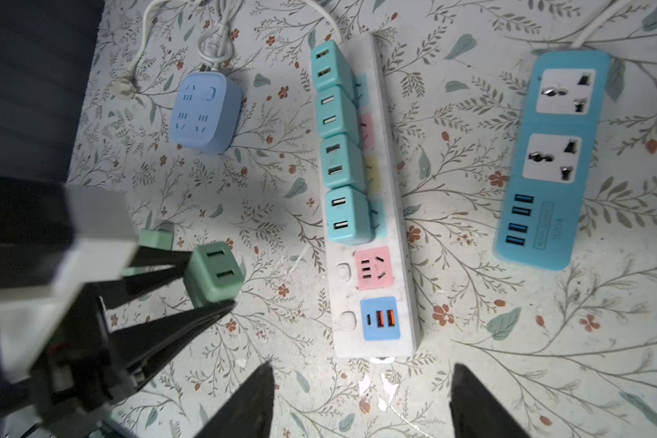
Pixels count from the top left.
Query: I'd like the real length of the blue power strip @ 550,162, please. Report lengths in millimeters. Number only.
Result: 158
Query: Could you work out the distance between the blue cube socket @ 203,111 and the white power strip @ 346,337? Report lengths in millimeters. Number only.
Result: 329
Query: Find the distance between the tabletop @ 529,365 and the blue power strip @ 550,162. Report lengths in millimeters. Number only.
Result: 153
